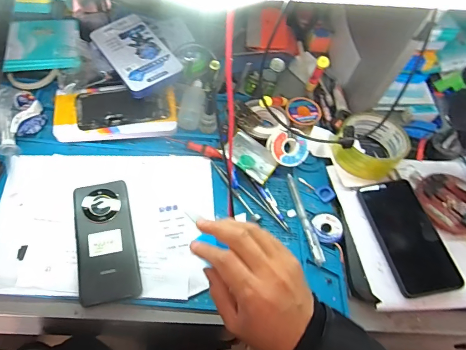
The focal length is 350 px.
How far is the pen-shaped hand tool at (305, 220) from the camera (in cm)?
48.8
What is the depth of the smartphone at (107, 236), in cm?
45.8
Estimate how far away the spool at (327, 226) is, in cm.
47.9
